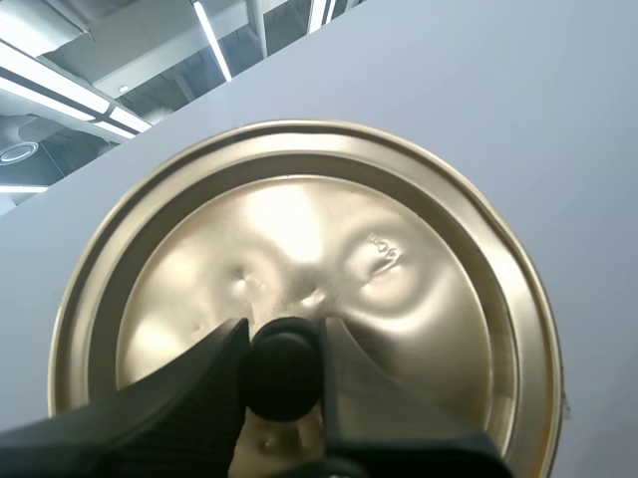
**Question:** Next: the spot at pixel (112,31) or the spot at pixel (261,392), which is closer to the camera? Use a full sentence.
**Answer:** Checking the spot at pixel (112,31) against the spot at pixel (261,392), the one with less depth is the spot at pixel (261,392).

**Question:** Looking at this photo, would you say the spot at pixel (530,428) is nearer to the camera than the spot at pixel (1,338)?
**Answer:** Yes.

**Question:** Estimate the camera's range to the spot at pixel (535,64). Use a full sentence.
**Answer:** The camera is separated from the spot at pixel (535,64) by 377 millimeters.

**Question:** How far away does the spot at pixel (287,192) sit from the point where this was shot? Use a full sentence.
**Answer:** The image puts the spot at pixel (287,192) at a depth of 152 millimeters.

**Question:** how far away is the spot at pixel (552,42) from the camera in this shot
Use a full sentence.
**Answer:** The distance between the lens and the spot at pixel (552,42) is 377 millimeters.

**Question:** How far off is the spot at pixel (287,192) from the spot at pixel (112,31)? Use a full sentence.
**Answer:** The direct distance between the spot at pixel (112,31) and the spot at pixel (287,192) works out to 2061 millimeters.

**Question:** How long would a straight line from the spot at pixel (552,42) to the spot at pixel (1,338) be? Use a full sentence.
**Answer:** In the real scene, the spot at pixel (552,42) and the spot at pixel (1,338) are separated by 608 millimeters, point to point.

